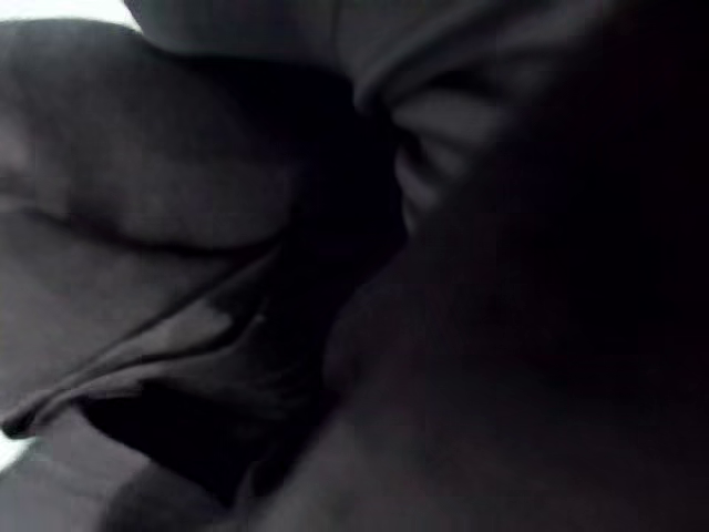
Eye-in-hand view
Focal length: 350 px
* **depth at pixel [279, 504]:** 7.9 cm
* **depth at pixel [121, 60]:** 8.6 cm
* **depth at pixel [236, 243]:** 8.7 cm
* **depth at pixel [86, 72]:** 8.3 cm
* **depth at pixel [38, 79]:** 7.7 cm
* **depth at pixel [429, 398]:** 8.5 cm
